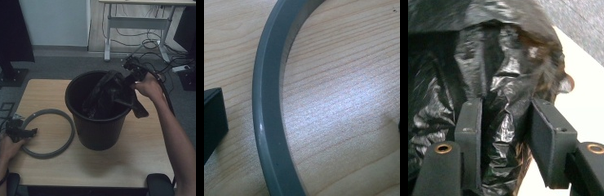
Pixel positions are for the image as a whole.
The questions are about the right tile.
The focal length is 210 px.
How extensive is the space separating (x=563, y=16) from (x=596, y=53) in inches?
11.20

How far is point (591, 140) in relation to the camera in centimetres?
37.7

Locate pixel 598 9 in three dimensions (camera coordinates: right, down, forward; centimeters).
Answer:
(54.9, -53.0, 129.5)

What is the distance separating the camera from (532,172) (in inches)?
13.60

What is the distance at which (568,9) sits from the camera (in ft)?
4.116

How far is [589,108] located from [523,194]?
0.196 m

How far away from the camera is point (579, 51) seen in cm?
42.9

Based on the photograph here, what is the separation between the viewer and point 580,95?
0.401 meters

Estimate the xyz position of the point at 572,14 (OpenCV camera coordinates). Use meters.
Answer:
(0.386, -0.484, 1.251)

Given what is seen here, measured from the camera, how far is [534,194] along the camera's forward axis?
0.336 m

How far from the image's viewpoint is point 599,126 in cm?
38.9

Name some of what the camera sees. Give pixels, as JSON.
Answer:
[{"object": "crumpled black plastic bin bag", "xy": [443, 85]}]

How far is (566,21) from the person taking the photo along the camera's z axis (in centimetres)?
122.9

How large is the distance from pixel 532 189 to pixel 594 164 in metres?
0.302
